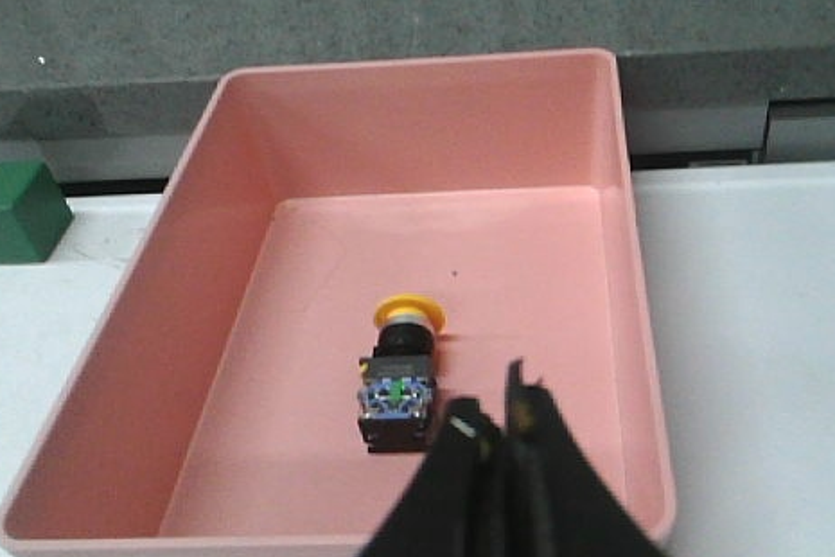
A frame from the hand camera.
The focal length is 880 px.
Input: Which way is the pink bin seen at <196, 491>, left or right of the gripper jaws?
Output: left
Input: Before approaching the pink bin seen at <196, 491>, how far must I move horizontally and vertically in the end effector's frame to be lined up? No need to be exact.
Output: left 0.14 meters and down 0.20 meters
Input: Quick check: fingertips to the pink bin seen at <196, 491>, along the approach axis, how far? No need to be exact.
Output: 0.26 meters
